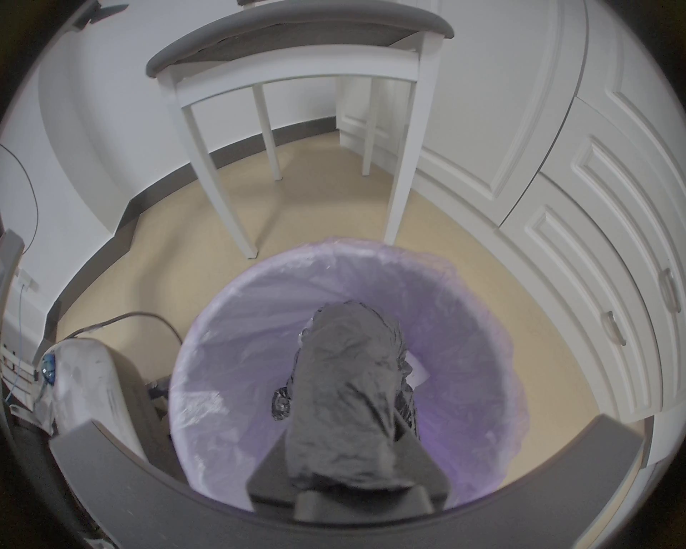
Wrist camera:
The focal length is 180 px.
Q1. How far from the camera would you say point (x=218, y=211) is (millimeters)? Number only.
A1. 307

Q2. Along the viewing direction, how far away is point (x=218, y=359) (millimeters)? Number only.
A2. 116

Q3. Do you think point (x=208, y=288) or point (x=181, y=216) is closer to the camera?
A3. point (x=208, y=288)

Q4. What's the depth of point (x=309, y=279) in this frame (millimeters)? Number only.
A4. 145

